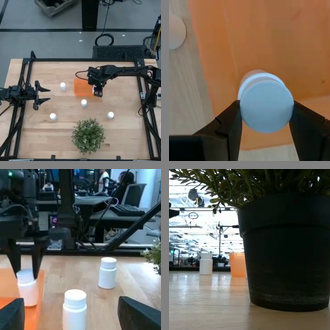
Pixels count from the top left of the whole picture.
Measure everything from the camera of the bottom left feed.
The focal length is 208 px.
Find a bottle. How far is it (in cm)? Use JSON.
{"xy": [27, 291], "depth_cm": 40.1}
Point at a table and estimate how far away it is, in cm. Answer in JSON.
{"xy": [126, 323], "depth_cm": 9.7}
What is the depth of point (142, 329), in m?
0.083
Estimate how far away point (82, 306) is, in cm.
33.2
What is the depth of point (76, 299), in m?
0.327
